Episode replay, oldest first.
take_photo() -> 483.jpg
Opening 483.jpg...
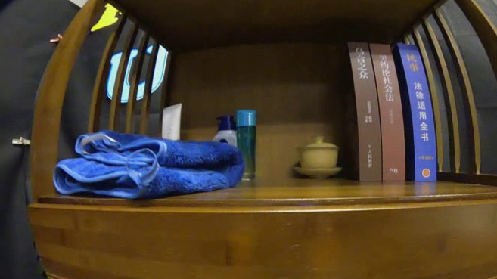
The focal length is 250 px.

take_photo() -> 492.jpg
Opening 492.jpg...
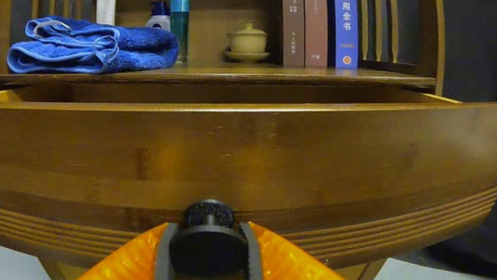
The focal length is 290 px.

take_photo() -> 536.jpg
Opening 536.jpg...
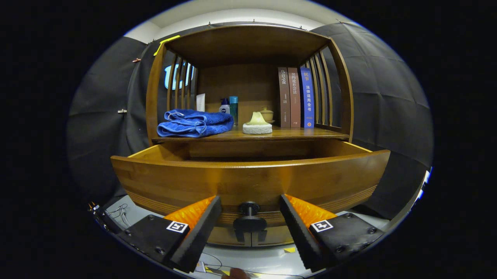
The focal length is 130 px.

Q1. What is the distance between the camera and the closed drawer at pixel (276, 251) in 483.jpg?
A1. 0.148 metres

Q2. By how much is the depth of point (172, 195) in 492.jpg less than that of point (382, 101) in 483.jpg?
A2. 0.204 metres

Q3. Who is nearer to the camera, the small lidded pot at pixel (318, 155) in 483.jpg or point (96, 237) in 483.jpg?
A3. point (96, 237) in 483.jpg

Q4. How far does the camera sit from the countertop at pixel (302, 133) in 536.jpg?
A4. 0.298 metres

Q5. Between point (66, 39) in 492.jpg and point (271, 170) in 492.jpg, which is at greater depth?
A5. point (66, 39) in 492.jpg

